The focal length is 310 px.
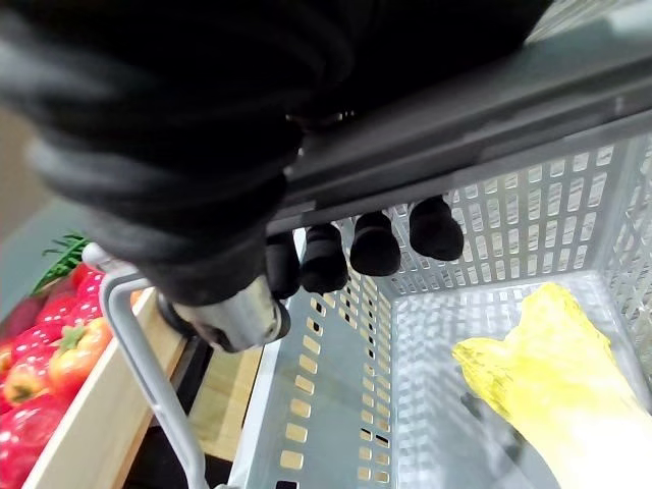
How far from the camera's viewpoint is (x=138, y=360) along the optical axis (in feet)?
0.426

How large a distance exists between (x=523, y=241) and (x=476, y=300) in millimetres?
80

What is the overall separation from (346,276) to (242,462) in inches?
4.49

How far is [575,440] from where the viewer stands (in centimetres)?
19.1

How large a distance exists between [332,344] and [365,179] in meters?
0.194

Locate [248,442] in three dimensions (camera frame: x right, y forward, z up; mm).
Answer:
(-37, 165, -100)

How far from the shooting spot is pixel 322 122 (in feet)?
0.266

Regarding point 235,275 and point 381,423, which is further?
point 381,423

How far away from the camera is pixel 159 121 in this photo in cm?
4.3

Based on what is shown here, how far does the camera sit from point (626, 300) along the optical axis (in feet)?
0.805

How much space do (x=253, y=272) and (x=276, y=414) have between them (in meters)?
0.139

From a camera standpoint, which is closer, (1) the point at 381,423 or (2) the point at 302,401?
(2) the point at 302,401

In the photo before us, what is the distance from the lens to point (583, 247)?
272mm

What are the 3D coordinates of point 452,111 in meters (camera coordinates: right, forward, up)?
(0.027, 0.061, 0.029)

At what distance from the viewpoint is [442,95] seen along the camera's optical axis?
0.063 m

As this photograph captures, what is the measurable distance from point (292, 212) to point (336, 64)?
1.59 inches

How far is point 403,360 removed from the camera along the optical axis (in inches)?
12.98

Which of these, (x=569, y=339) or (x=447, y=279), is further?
(x=447, y=279)

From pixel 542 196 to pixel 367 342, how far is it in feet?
0.636

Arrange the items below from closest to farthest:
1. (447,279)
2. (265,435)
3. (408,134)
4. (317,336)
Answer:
(408,134) < (265,435) < (317,336) < (447,279)

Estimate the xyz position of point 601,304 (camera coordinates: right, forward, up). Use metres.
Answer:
(0.253, 0.271, -0.042)

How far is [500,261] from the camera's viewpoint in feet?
1.003

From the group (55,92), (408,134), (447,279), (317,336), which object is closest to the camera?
(55,92)
